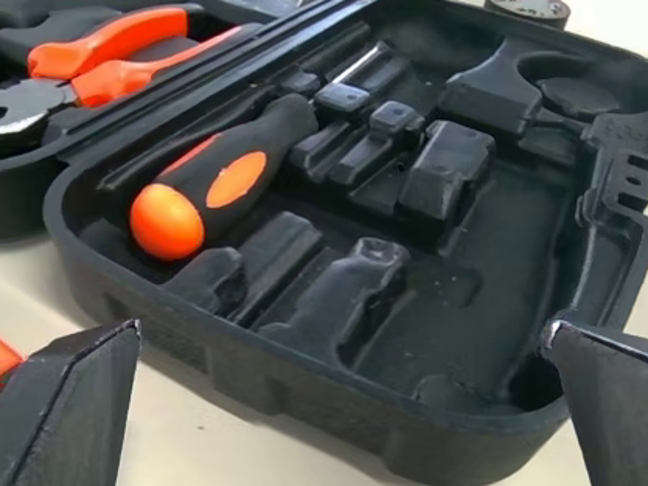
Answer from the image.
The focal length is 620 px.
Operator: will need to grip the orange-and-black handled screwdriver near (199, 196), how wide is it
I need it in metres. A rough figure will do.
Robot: 0.02 m
